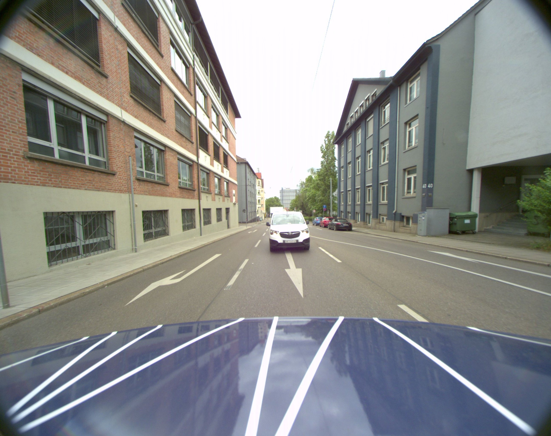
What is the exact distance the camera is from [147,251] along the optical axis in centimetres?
949

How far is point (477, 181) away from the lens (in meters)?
12.7

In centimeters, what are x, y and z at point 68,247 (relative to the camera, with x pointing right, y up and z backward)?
(-662, -86, -616)

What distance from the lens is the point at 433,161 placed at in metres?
13.0

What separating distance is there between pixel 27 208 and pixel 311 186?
51302mm

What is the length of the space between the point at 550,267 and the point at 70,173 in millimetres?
15218

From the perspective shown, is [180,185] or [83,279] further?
[180,185]

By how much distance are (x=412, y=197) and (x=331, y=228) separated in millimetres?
8915

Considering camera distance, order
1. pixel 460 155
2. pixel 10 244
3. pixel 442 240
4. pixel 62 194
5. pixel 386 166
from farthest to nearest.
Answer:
pixel 386 166 → pixel 460 155 → pixel 442 240 → pixel 62 194 → pixel 10 244

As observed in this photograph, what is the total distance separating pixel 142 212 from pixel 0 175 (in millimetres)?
4797

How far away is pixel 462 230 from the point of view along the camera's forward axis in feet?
40.1

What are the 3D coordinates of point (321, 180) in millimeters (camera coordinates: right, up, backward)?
(10159, 9129, -44256)

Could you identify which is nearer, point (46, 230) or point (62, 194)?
point (46, 230)

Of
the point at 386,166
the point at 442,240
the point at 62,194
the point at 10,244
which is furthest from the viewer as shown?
the point at 386,166

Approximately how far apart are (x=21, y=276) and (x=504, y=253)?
628 inches

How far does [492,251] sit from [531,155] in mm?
6014

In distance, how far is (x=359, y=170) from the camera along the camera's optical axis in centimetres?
2553

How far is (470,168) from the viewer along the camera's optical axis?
12974 mm

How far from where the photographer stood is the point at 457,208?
44.1ft

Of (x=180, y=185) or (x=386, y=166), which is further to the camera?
(x=386, y=166)

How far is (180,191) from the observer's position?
43.1 feet

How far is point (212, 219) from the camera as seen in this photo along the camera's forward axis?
19363 mm

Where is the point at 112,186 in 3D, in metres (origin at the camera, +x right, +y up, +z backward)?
(-6.51, 1.32, -7.69)
